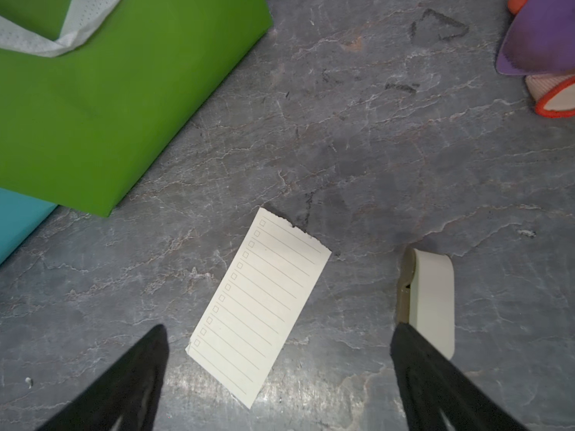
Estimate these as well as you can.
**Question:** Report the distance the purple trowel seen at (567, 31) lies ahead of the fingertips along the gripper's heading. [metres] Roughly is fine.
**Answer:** 0.18 m

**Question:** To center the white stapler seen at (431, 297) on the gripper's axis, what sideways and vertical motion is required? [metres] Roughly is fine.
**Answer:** 0.10 m right, 0.04 m down

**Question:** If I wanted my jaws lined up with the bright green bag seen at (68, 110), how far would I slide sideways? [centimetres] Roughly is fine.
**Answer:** 14 cm left

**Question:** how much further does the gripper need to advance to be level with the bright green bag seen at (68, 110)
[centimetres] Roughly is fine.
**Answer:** 11 cm

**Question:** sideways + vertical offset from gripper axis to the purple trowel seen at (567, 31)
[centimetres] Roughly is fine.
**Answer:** 23 cm right, 11 cm up

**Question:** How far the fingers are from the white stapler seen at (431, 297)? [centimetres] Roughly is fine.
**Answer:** 12 cm

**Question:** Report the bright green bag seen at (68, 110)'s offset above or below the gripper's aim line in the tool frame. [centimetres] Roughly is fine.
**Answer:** 6 cm up

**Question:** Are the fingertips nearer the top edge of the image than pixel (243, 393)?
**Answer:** yes

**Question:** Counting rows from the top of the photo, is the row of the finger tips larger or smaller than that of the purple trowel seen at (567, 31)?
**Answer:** larger

